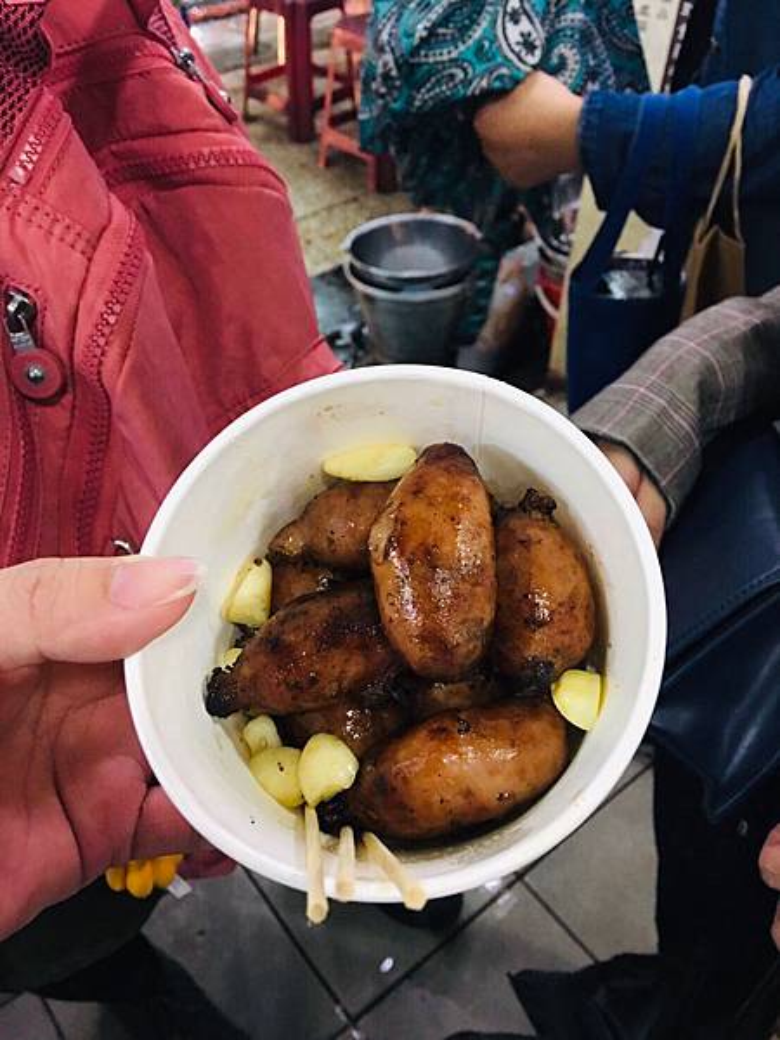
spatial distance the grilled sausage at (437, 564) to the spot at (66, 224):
4.5 inches
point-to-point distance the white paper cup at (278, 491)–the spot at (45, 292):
2.7 inches
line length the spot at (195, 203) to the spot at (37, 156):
2.1 inches
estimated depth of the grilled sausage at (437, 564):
11.1 inches
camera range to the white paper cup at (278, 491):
12.3 inches
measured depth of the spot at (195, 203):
13.4 inches
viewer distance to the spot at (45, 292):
11.6 inches
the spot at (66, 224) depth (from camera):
11.8 inches
